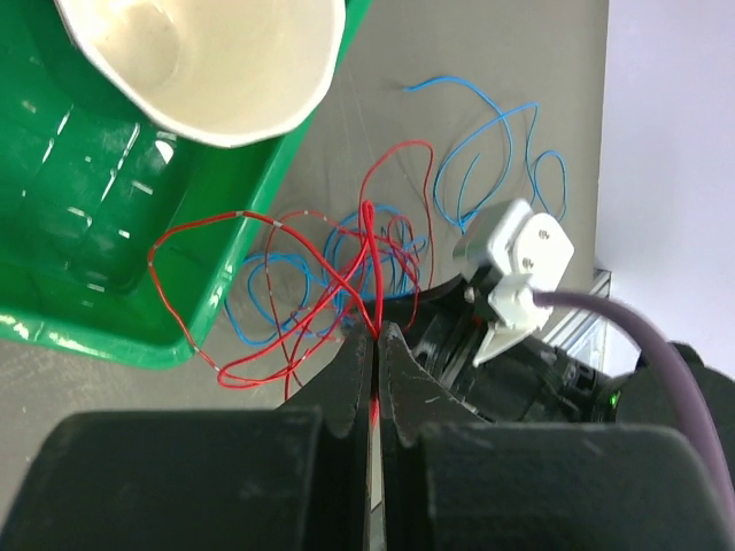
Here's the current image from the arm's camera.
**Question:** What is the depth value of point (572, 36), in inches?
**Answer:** The camera is 18.4in from point (572, 36).

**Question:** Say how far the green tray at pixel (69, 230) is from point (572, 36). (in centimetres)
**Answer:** They're about 49.4cm apart.

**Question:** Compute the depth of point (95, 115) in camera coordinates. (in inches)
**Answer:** Around 8.0in.

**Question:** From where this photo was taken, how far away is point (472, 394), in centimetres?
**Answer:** The camera is 25.0cm from point (472, 394).

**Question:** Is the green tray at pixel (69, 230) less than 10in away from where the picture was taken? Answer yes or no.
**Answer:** yes

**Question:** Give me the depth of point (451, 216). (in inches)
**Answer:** The depth is 16.0in.

